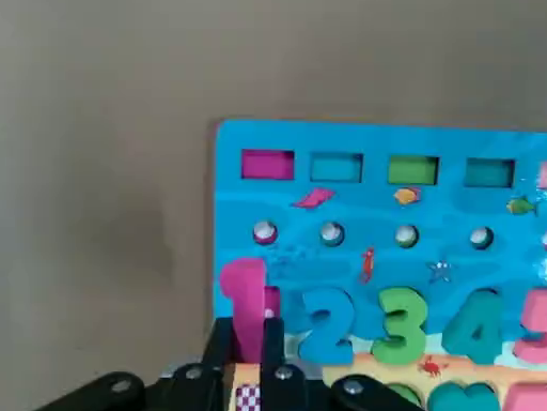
> In this photo, does the spot at x=391, y=107 lie less than 40 cm from the point the shot was taken from?
yes
> Estimate the camera's range to the spot at x=27, y=207. Roughly is fine.
20 cm
> Give me the depth of the spot at x=16, y=287. Roughly is fine.
21 cm
> Camera-to-spot at x=528, y=25 range? Roughly is fine.
20 cm
> Estimate the camera's range to the spot at x=513, y=148. Roughly is fine.
21 cm
> Could you work out the distance between the spot at x=296, y=23 and the spot at x=391, y=107? Roughly is fine.
6 cm
> What is the distance between the camera and the spot at x=465, y=232? Roughly is fine.
21 cm
